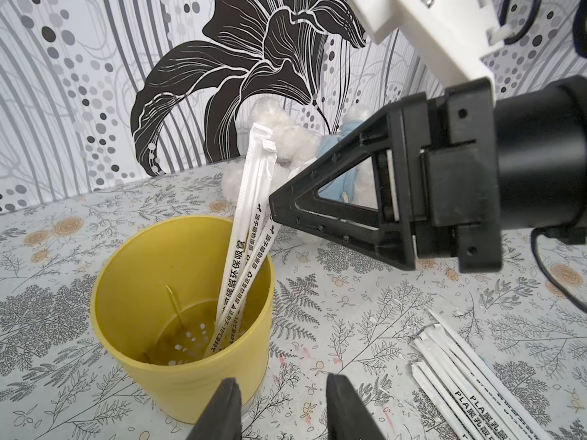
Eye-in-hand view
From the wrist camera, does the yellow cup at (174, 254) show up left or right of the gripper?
Left
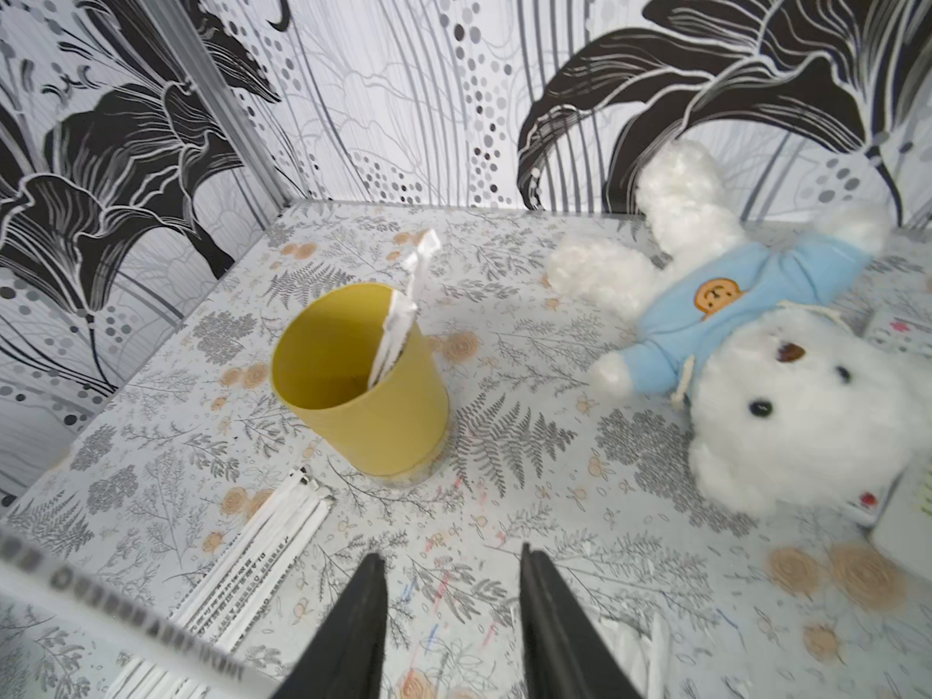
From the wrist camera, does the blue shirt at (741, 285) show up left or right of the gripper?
Right
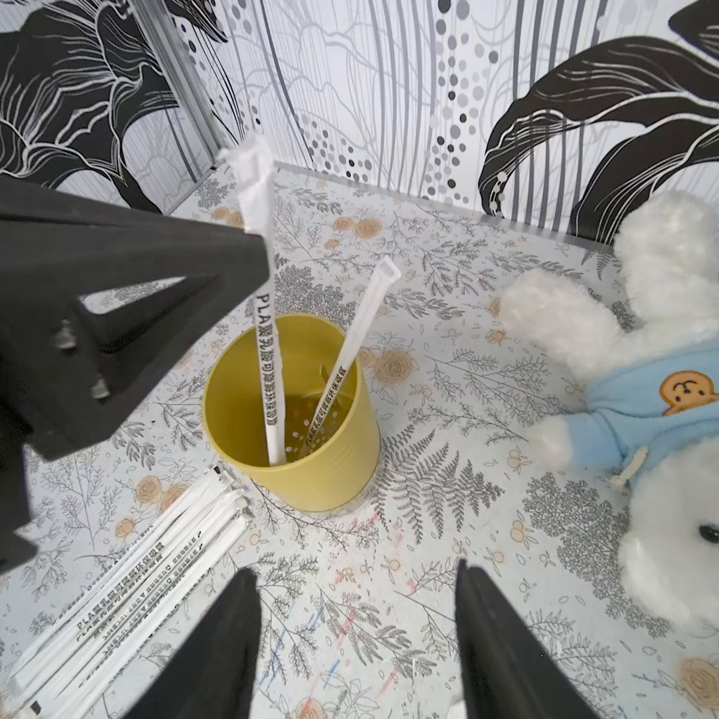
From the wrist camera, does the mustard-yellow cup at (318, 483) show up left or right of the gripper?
Left
